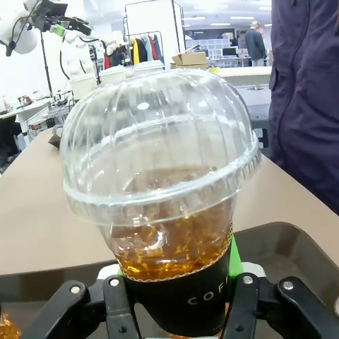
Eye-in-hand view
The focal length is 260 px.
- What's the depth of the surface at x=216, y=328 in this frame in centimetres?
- 11.5 centimetres
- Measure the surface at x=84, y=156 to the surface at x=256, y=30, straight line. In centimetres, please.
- 635.0 centimetres
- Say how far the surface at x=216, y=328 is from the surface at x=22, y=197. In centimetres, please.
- 43.9 centimetres
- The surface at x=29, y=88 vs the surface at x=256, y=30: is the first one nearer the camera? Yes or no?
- yes
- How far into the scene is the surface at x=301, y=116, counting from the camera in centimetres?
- 38.8 centimetres
